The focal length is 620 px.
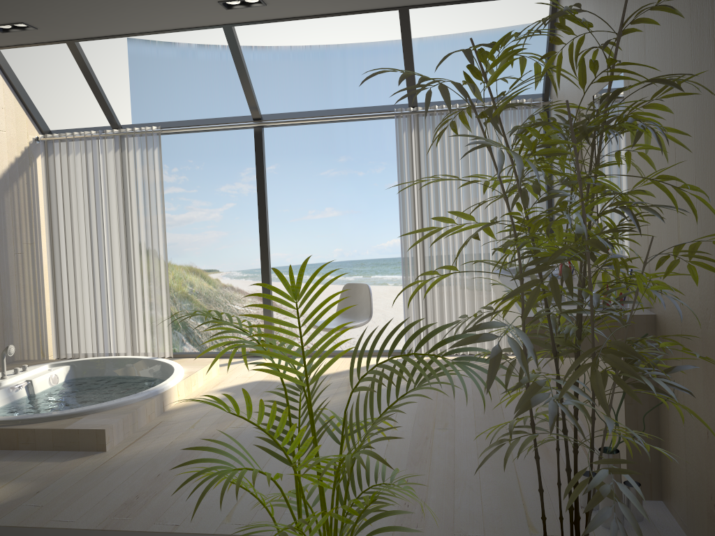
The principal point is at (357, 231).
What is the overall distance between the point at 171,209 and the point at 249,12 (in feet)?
35.8

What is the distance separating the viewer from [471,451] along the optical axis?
3.16 metres

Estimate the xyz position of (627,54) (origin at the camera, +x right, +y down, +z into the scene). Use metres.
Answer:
(1.21, -0.80, 2.78)

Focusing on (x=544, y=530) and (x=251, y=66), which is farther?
(x=251, y=66)

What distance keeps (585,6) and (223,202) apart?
12.5 metres

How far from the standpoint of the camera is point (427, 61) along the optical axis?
15321mm

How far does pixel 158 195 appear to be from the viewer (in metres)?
5.51

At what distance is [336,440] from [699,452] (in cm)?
130

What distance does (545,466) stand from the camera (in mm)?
2939

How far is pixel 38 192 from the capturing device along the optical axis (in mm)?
5668

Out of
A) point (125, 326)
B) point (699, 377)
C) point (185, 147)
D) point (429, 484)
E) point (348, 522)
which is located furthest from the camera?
point (185, 147)

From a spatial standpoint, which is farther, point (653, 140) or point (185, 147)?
point (185, 147)

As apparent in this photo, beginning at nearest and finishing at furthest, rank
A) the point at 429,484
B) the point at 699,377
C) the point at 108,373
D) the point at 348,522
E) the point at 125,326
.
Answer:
the point at 348,522
the point at 699,377
the point at 429,484
the point at 108,373
the point at 125,326

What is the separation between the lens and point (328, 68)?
51.2 feet

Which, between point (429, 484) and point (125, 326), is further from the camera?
point (125, 326)

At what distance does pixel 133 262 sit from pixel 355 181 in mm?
10367

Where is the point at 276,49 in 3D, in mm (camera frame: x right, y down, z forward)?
(-2039, -4558, 15496)

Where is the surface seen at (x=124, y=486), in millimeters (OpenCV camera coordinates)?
(-1106, 1215, 2934)

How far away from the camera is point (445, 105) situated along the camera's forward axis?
16.8 ft

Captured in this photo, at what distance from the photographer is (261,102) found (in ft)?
50.7

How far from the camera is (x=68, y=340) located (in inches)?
225

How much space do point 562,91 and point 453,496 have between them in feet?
9.80

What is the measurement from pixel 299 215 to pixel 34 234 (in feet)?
33.4
